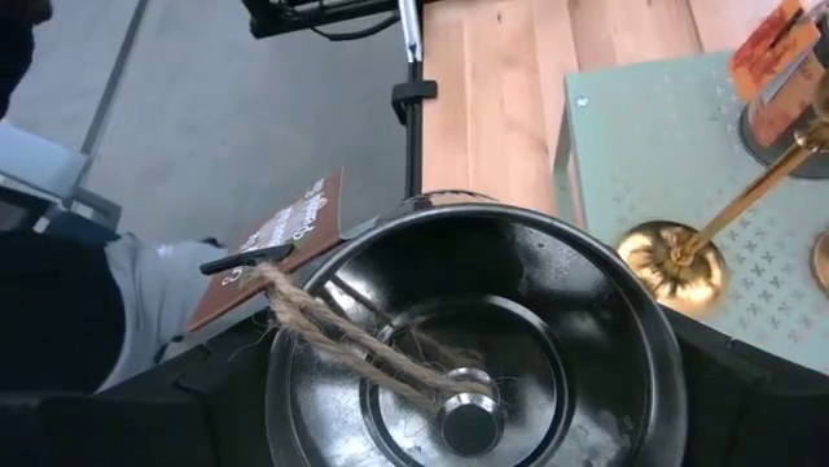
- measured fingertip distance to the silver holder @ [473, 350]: 31 millimeters
